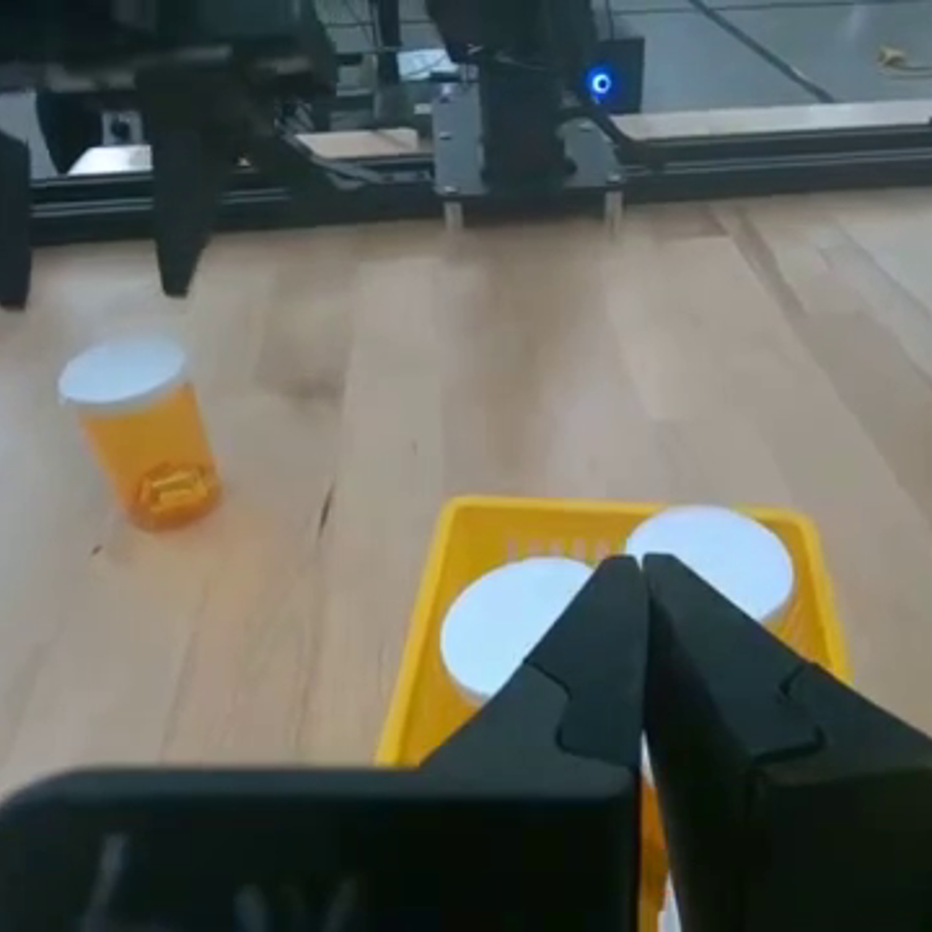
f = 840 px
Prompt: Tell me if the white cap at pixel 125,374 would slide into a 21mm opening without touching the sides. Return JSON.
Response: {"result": false}

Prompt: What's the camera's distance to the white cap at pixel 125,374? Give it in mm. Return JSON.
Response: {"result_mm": 300}

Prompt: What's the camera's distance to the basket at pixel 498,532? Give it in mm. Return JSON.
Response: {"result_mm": 265}

